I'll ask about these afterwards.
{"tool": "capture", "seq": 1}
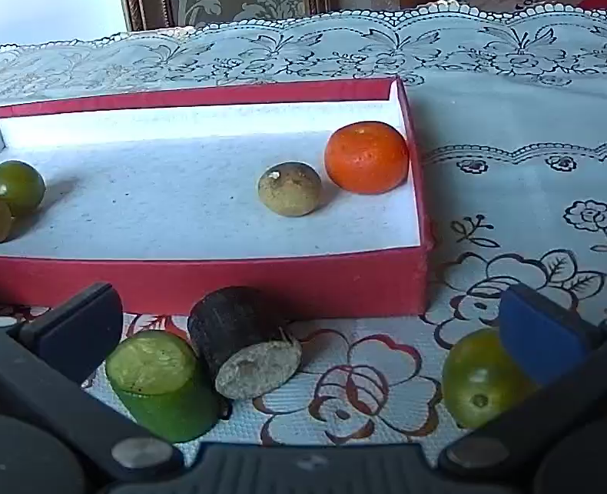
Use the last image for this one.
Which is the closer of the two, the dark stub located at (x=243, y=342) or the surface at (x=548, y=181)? dark stub located at (x=243, y=342)
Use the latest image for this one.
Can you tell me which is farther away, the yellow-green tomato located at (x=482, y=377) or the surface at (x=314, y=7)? surface at (x=314, y=7)
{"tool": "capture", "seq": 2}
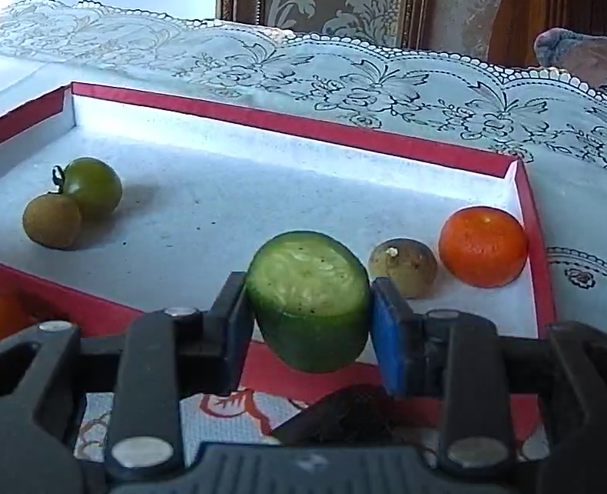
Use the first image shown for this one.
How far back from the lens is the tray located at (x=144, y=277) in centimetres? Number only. 22.4
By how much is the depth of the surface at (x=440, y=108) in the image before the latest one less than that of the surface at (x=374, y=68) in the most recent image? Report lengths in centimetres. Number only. 15.3
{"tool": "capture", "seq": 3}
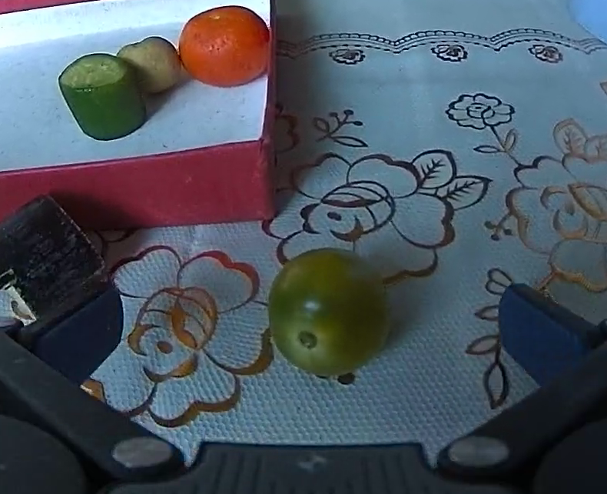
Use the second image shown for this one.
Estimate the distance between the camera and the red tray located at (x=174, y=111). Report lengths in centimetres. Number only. 36.6
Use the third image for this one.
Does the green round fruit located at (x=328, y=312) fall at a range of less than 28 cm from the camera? yep
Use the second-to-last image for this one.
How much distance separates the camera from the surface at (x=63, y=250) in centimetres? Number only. 27.6
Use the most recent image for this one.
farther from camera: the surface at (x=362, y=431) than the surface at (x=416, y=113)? nope
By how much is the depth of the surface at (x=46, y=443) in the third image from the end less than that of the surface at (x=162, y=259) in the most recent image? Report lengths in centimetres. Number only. 13.2
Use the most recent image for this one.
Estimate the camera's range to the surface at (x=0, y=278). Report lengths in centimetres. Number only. 15.3
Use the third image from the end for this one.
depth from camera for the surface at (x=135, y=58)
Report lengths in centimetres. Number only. 57.5
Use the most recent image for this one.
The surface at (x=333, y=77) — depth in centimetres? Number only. 26.4
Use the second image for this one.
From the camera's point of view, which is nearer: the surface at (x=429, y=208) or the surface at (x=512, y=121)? surface at (x=429, y=208)
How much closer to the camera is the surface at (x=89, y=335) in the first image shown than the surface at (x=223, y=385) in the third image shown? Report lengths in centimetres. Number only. 4.7
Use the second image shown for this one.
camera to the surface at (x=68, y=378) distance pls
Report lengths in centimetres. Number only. 8.2
